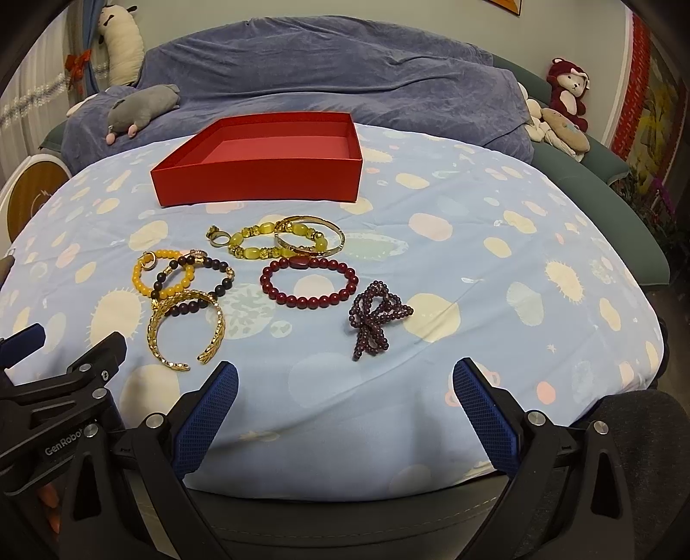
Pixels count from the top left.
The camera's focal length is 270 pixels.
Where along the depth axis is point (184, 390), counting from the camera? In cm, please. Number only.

13.3

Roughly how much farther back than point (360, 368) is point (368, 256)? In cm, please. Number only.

6.5

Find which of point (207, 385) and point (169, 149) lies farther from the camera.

point (169, 149)

